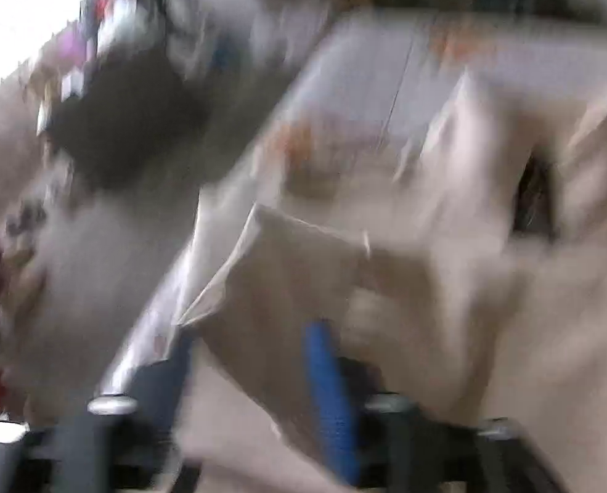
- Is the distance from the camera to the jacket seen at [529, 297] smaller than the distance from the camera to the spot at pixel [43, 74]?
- Yep.
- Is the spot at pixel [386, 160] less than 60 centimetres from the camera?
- Yep.
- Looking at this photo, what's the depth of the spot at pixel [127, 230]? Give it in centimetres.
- ~117.5 centimetres.
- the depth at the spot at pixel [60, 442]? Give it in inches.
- ~2.4 inches.
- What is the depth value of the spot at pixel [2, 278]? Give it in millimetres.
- ~1085 millimetres.
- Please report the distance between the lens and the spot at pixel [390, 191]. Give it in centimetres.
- ~28.0 centimetres.
